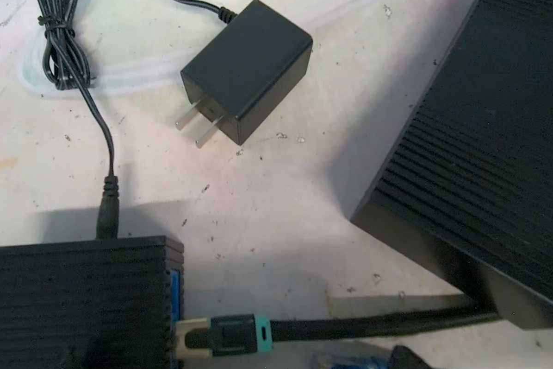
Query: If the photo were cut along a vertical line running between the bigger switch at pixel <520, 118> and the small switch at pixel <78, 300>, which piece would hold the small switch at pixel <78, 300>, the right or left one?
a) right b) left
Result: b)
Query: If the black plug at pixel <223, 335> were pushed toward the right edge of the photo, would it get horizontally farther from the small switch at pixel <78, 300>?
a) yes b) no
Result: a)
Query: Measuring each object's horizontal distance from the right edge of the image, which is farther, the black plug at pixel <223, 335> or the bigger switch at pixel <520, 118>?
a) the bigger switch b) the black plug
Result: b)
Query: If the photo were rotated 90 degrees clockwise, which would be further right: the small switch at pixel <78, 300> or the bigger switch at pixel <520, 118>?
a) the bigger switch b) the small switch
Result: a)
